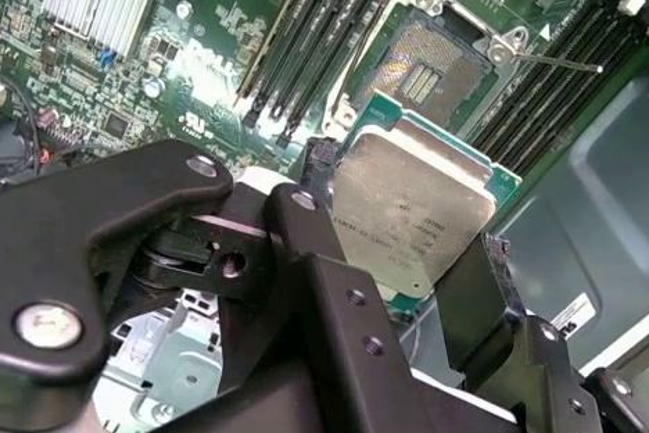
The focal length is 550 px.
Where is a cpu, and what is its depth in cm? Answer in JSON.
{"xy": [411, 225], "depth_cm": 14.8}
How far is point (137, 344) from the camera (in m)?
0.328
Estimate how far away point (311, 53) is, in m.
0.282
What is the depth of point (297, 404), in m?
0.074
